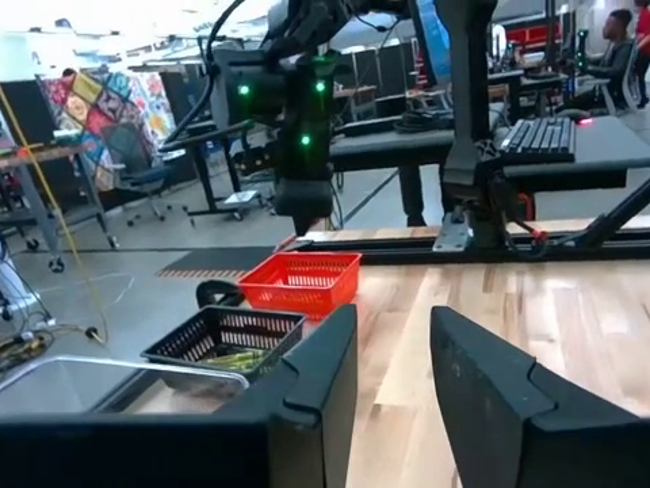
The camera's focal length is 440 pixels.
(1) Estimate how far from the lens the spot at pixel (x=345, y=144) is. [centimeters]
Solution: 110.4 centimeters.
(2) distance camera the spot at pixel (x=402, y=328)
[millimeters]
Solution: 531 millimeters.
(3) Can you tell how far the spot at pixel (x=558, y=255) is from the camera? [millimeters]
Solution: 613 millimeters.
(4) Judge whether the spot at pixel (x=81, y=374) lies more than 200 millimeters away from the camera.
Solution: Yes.
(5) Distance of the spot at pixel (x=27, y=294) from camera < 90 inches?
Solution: No.
